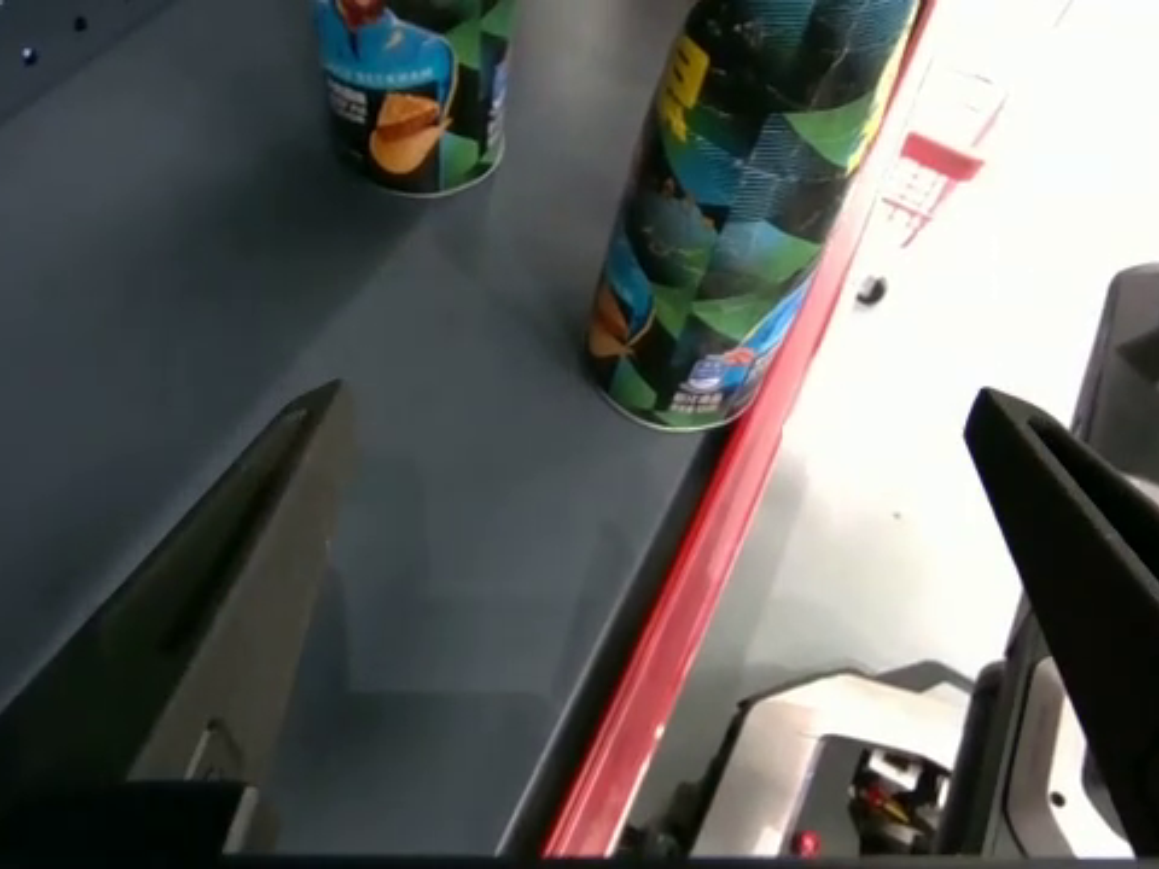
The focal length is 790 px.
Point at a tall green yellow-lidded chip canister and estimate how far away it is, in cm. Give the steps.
Pixel: (742, 218)
Edge pixels: (633, 163), (832, 229)
Size in pixels = sqrt((832 - 633)**2 + (229 - 163)**2) = 210 px
Physical size ~ 5.8 cm
Distance = focal length * physical size / size in pixels = 790 * 5.8 / 210 = 21.8 cm
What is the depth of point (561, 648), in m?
0.22
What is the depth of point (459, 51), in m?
0.26
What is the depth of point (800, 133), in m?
0.19
